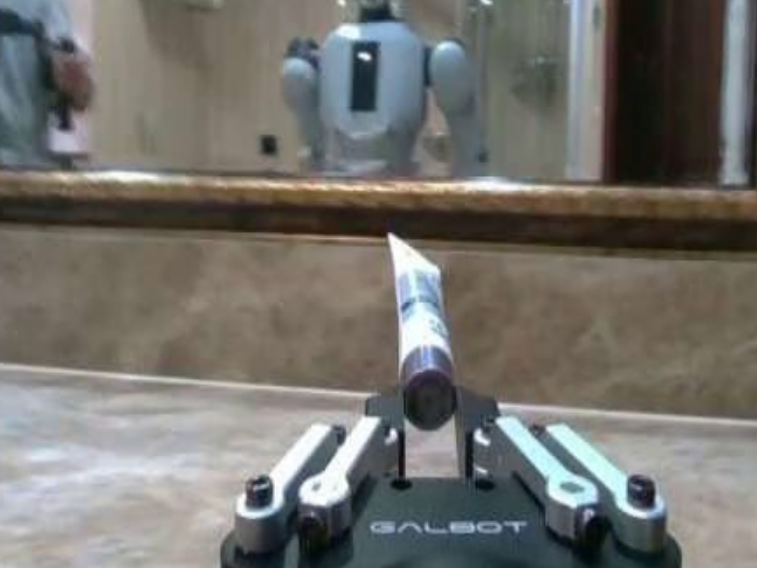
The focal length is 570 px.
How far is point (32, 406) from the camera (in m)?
0.571
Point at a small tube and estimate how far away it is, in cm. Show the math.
Location: (423, 332)
Edge pixels: (401, 333), (446, 330)
Size in the image = sqrt((446 - 401)^2 + (333 - 330)^2) = 45 px
Real size ≈ 1.9 cm
Depth = focal length * real size / size in the image = 570 * 1.9 / 45 = 24.1 cm
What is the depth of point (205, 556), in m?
0.350
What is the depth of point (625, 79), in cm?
167.2
